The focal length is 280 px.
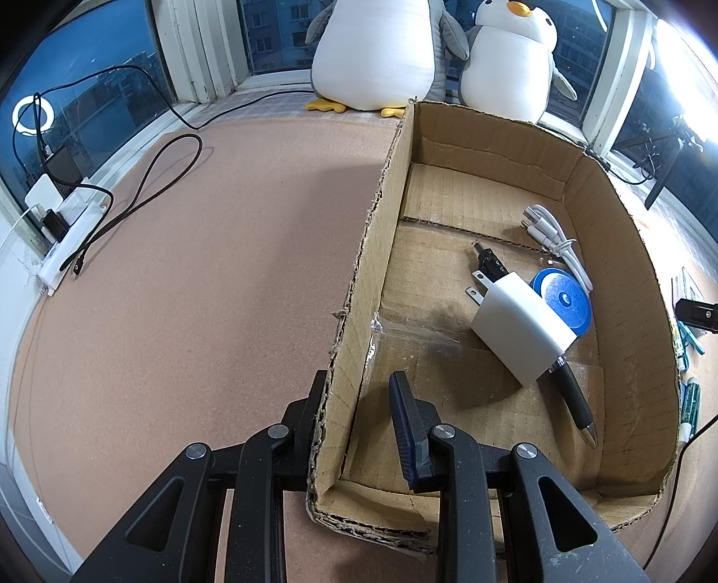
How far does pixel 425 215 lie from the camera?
183mm

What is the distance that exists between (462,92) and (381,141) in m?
0.165

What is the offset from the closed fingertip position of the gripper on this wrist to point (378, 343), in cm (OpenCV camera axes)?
(1.0, -1.5, 1.0)

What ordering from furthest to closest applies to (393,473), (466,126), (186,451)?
(466,126) → (393,473) → (186,451)

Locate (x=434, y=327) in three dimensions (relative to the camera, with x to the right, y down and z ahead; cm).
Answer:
(4.0, 1.2, 14.5)

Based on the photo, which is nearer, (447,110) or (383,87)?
(447,110)

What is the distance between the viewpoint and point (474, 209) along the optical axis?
18.7cm

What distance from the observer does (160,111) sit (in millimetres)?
317

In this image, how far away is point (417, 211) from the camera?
0.184 meters

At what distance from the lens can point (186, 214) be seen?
202mm

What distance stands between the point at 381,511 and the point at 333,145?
0.944 feet

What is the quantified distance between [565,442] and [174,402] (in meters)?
0.225

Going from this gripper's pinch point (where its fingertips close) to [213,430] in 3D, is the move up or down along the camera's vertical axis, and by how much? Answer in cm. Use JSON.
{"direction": "down", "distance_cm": 3.3}

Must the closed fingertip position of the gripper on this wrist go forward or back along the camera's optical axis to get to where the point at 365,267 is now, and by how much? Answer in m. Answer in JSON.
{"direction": "back", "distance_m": 0.028}

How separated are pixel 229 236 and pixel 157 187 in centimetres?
16.6

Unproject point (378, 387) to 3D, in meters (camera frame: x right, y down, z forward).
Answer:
(0.009, 0.040, 0.130)

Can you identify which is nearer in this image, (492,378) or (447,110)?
(492,378)

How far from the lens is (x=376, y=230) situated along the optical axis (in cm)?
11.5

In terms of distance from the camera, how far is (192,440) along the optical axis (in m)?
0.119

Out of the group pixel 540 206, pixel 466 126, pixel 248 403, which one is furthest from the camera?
pixel 466 126

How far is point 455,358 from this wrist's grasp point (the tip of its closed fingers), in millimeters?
51

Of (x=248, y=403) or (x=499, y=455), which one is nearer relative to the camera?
(x=499, y=455)

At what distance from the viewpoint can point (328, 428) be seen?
7.6cm

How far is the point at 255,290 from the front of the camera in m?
0.163

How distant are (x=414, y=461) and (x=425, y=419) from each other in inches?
0.77

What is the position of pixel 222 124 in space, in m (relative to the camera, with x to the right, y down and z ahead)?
(-0.198, -0.260, 0.298)

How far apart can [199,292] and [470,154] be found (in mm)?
239
